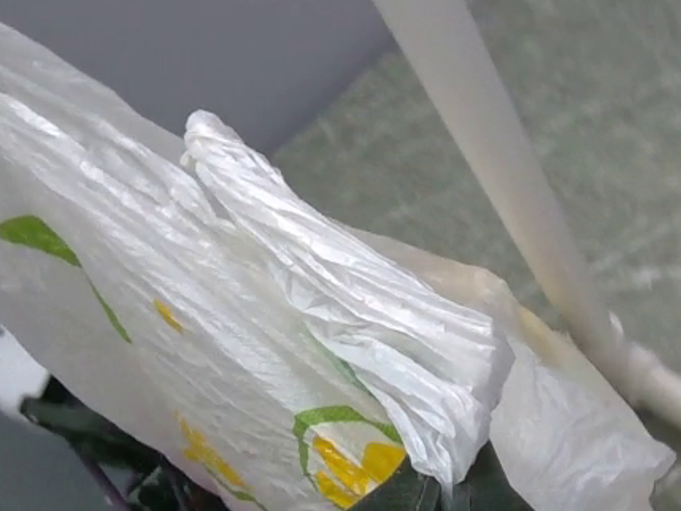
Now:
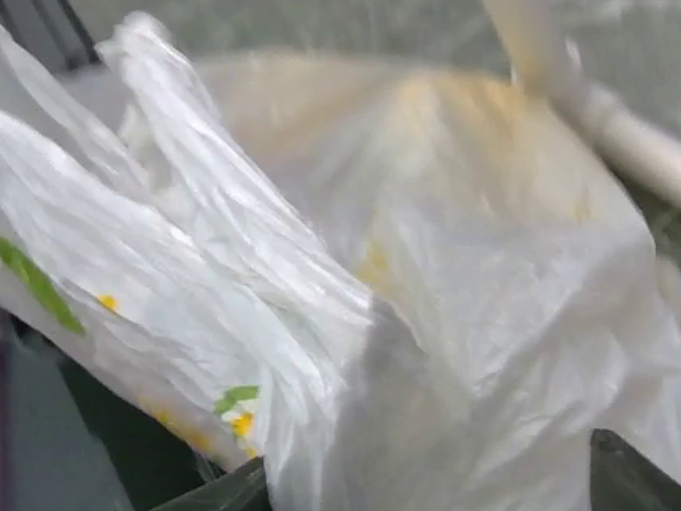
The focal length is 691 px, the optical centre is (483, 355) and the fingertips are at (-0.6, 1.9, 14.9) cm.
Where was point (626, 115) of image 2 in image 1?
[661, 368]
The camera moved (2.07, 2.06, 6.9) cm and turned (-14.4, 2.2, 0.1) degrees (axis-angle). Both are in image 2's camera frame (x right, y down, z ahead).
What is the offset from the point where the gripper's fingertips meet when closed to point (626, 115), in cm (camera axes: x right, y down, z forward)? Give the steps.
In image 1: (661, 368)
Lens distortion: small
With the camera's turn undone = (661, 368) rotated by (14.4, -2.2, -0.1) degrees = (637, 192)
Parallax in y = 192 - 115 = 77 px
Pixels from centre = 192 - 355 = -163 px
Depth = (focal length × move down - pixels from centre × move ahead) / parallax = (691 × 2.06 - (-163) × 6.9) / 77 = (1423.46 - (-1124.7)) / 77 = 2548.16 / 77 = 33.1 cm
Right of the camera = (x - centre x) × depth / focal length = (626 - 483) × 33.1 / 691 = 6.8 cm
Down from the camera = (y - centre y) × depth / focal length = (115 - 355) × 33.1 / 691 = -11.5 cm
From the fingertips = (right, down, depth) - fingertips = (6.8, -11.5, 33.1) - (-0.6, 1.9, 14.9) = (7.4, -13.4, 18.2) cm
Between the fingers? no
